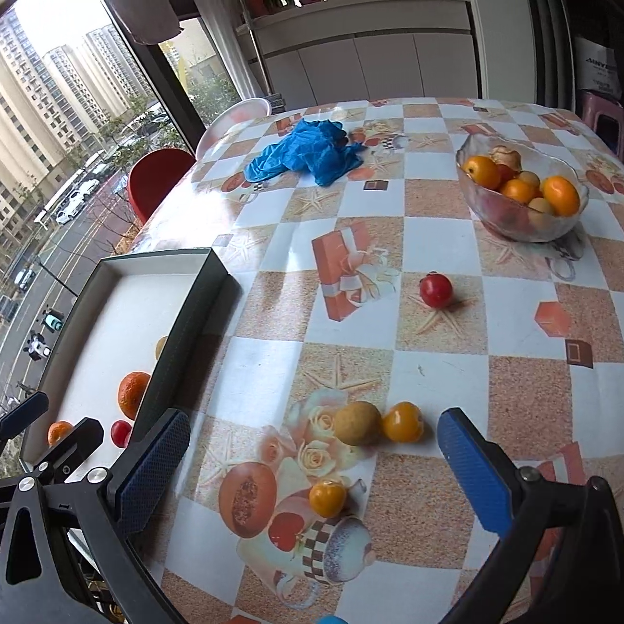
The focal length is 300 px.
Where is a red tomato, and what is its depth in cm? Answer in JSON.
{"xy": [435, 288], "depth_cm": 17.9}
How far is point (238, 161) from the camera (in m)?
0.411
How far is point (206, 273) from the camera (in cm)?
23.9
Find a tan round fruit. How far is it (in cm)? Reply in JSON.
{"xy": [358, 421], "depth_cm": 14.7}
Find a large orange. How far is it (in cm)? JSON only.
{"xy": [516, 189], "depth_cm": 17.9}
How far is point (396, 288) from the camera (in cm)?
20.9
